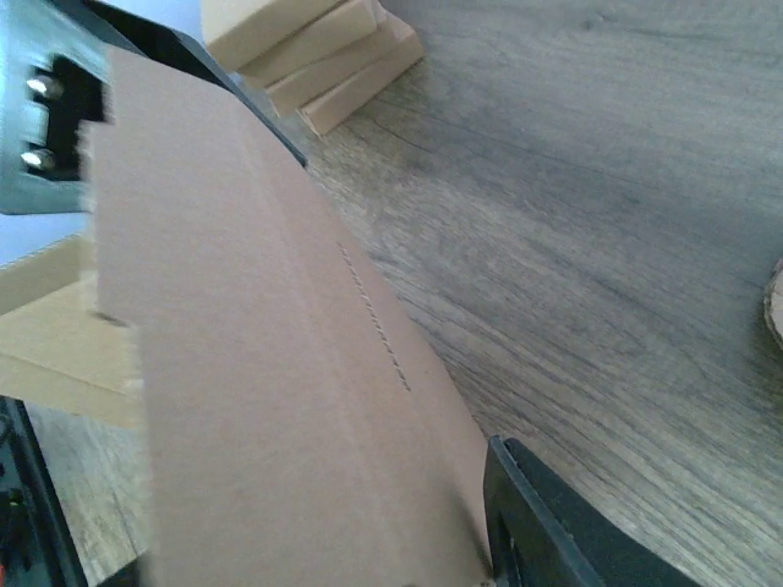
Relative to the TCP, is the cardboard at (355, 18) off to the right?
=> no
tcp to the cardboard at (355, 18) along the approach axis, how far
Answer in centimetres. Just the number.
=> 39.4
